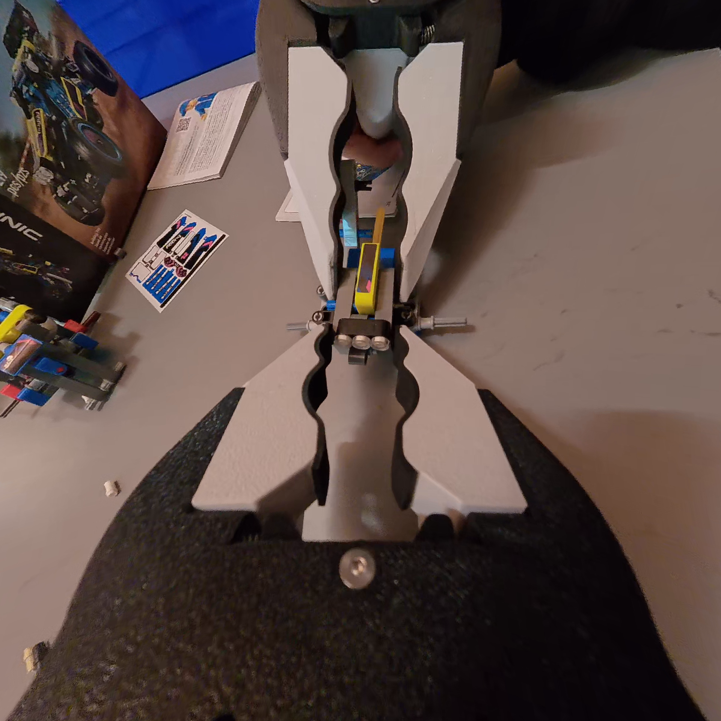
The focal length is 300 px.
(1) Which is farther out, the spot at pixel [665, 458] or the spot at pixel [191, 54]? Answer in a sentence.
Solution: My answer is the spot at pixel [191, 54].
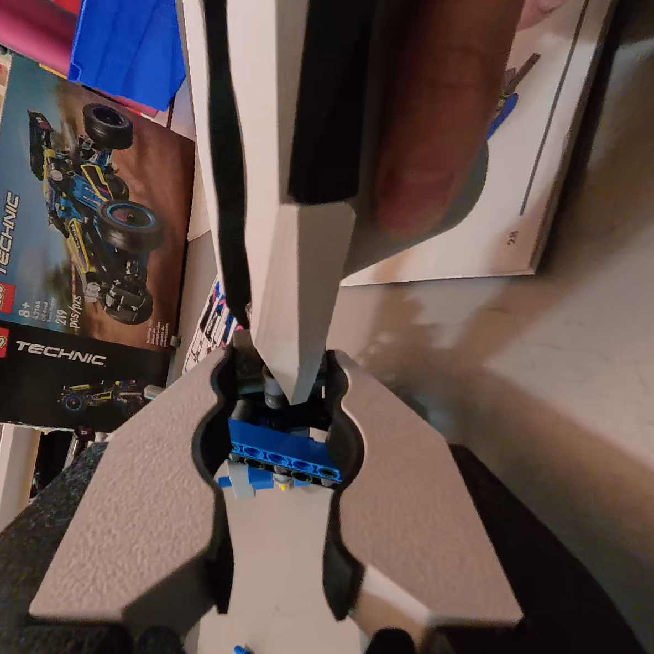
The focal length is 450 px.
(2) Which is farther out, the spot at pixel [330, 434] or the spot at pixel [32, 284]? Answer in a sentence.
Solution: My answer is the spot at pixel [32, 284].
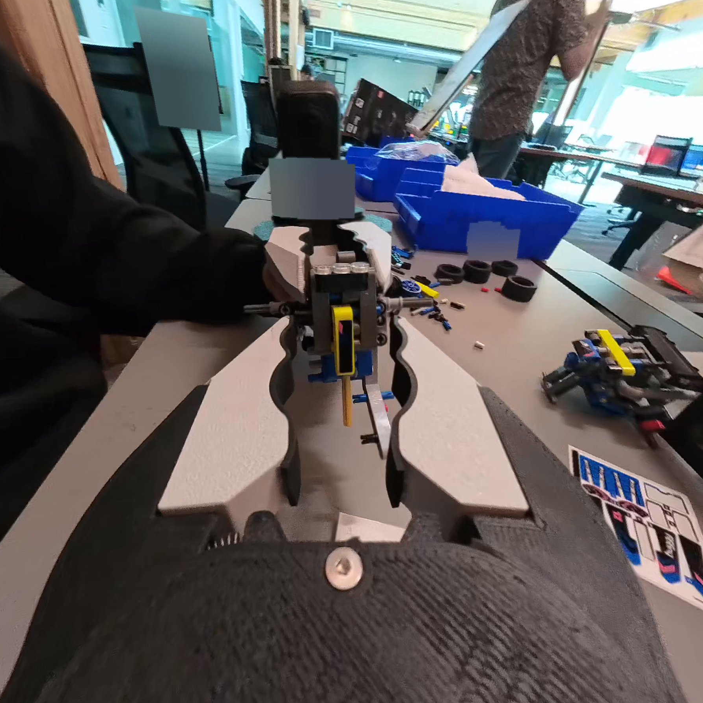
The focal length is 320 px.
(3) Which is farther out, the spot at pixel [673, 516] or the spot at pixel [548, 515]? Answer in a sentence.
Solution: My answer is the spot at pixel [673, 516].
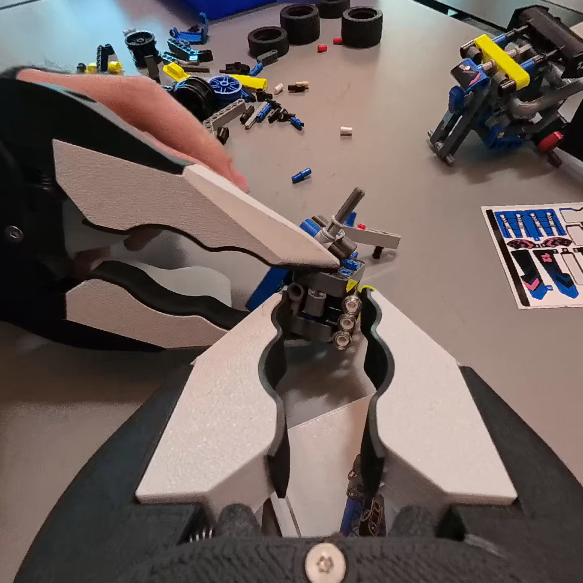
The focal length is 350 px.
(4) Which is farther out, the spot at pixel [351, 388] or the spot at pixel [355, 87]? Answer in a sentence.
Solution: My answer is the spot at pixel [355, 87].
